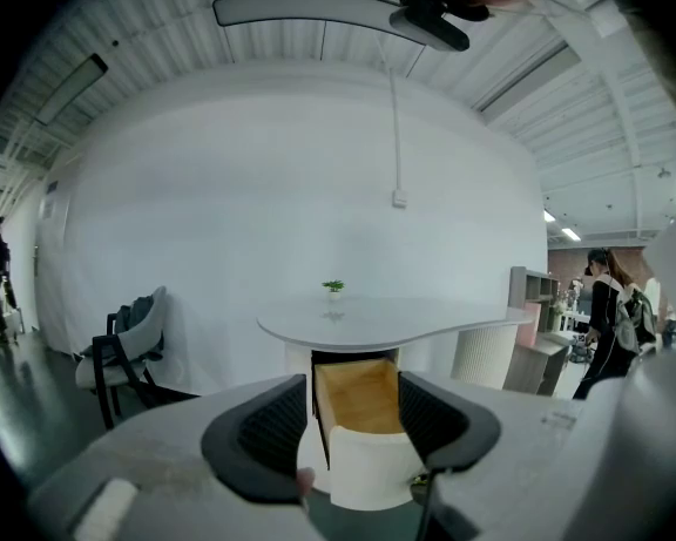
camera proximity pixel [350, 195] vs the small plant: the small plant
